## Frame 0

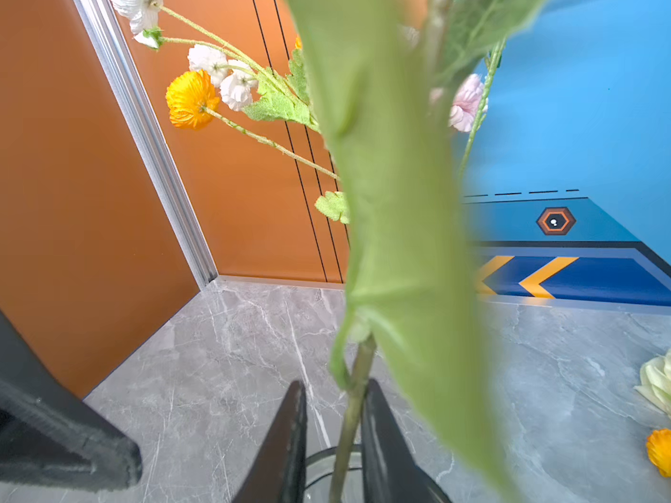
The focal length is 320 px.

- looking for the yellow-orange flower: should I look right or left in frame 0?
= left
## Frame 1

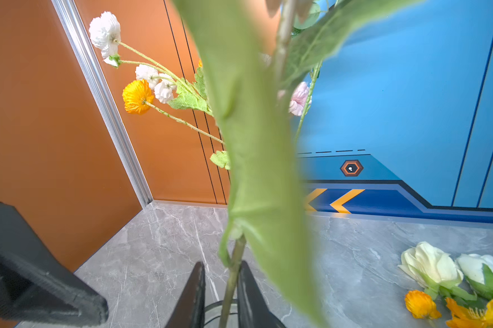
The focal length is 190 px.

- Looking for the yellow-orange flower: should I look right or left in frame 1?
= left
